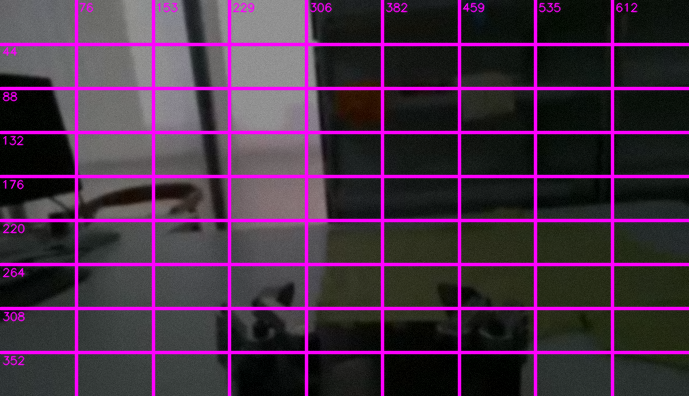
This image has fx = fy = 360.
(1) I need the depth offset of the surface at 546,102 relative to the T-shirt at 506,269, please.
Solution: Roughly 0.99m.
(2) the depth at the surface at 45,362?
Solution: Roughly 0.38m.
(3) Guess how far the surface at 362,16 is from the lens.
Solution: Roughly 1.31m.
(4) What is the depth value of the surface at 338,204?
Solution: Roughly 1.35m.
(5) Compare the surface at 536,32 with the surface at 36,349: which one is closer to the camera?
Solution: The surface at 36,349.
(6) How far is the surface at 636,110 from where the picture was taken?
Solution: Roughly 1.58m.
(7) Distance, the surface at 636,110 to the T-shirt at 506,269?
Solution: Roughly 1.60m.
